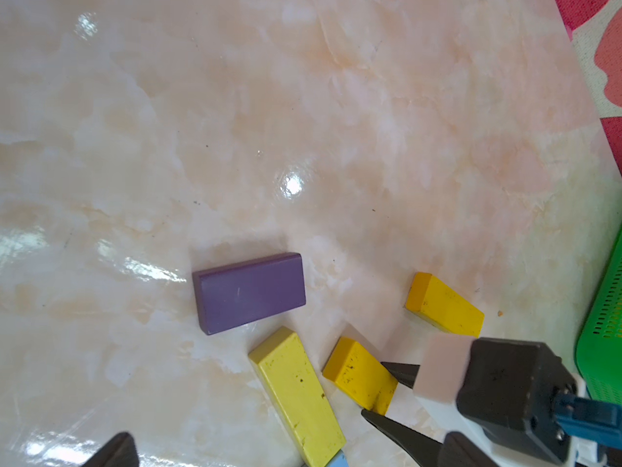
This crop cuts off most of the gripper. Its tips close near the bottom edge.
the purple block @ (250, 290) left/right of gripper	left
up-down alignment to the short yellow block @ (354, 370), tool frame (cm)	down: 7.3
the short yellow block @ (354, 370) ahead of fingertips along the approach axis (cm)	10.4
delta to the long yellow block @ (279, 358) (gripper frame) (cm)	left: 0.8, down: 4.3 and forward: 8.2
